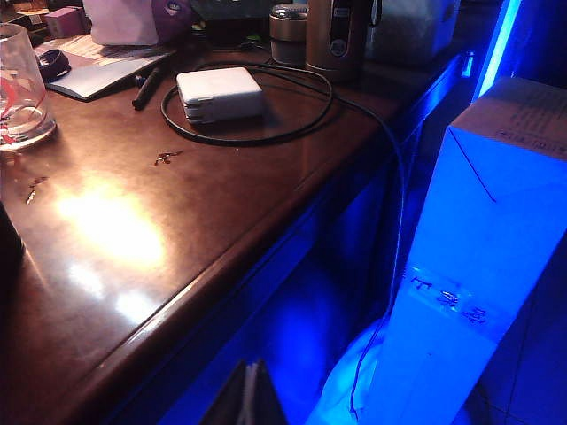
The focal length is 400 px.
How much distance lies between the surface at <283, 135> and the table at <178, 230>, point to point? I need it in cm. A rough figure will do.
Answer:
approx 15 centimeters
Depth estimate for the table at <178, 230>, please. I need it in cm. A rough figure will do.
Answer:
I'd say 28 centimeters.
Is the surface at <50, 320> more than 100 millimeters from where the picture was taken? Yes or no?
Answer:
Yes
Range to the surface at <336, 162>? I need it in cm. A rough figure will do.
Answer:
It's 36 centimeters away.
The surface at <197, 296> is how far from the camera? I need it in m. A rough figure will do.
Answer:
Roughly 0.24 meters from the viewpoint.
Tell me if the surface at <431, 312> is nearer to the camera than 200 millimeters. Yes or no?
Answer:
No
